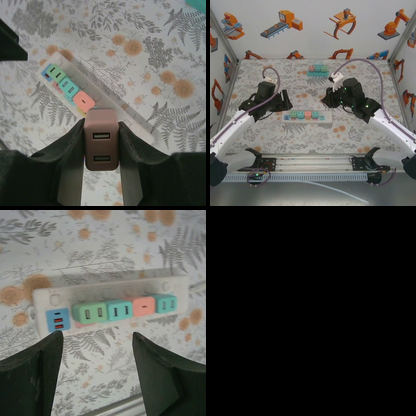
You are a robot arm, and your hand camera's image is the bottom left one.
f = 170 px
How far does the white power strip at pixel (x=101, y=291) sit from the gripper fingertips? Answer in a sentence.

The gap between the jaw tips and the white power strip at pixel (x=101, y=291) is about 14 cm.

